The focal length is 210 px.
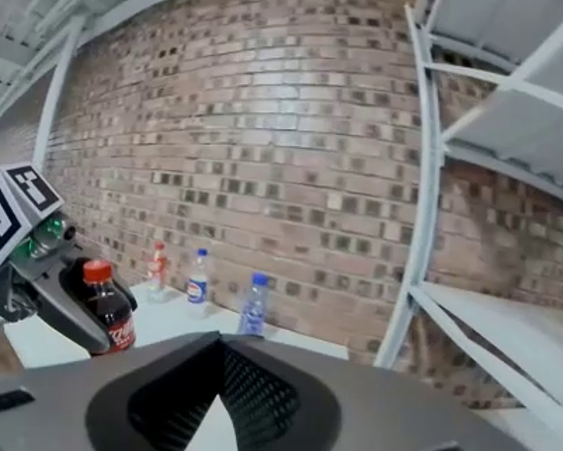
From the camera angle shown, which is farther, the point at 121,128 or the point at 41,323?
the point at 121,128

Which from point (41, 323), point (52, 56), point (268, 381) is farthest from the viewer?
point (52, 56)

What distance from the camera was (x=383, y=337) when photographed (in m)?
0.668

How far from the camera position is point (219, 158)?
2.469 ft

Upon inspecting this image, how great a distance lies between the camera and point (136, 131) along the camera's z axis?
0.821 metres

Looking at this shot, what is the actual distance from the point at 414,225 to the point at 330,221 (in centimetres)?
26.7

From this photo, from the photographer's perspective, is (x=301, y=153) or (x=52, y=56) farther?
(x=52, y=56)

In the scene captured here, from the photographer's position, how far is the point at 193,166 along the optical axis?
0.772 m

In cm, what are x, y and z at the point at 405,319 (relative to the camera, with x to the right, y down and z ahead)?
(37.9, 27.1, 59.9)

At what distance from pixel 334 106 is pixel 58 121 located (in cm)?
196.6

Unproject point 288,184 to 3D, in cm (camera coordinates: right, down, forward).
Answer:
(2.6, -13.5, 71.5)

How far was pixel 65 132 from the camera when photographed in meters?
0.947

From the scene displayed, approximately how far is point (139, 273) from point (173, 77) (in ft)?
3.136

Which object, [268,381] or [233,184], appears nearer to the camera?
[268,381]

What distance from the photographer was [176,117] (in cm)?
78.3

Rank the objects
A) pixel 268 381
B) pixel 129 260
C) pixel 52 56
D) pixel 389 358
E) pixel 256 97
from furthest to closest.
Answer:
pixel 52 56 > pixel 129 260 > pixel 256 97 > pixel 389 358 > pixel 268 381

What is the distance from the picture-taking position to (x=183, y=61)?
2.547 feet

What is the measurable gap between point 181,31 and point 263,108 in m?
0.700

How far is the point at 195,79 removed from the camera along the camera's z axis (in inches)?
30.17

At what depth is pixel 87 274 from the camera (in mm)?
163

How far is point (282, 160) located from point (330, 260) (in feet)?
1.187

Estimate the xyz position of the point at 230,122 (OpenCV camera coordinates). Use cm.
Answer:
(-17.5, -39.2, 74.4)
